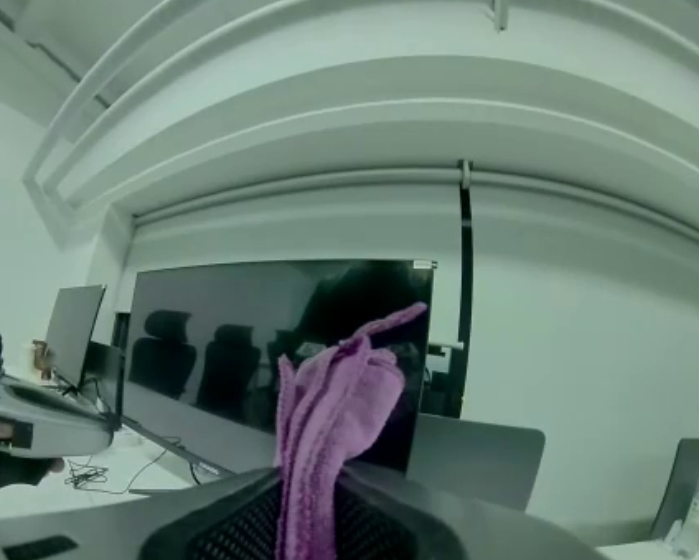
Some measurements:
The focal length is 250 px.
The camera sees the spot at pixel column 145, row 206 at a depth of one hundred fifteen centimetres.
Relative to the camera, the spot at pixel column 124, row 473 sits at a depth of twenty-nine centimetres.
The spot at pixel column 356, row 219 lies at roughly eighty-eight centimetres from the camera.
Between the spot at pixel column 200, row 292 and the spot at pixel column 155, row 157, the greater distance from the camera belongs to the spot at pixel column 155, row 157.
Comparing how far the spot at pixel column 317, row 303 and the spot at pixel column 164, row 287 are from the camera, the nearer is the spot at pixel column 317, row 303.
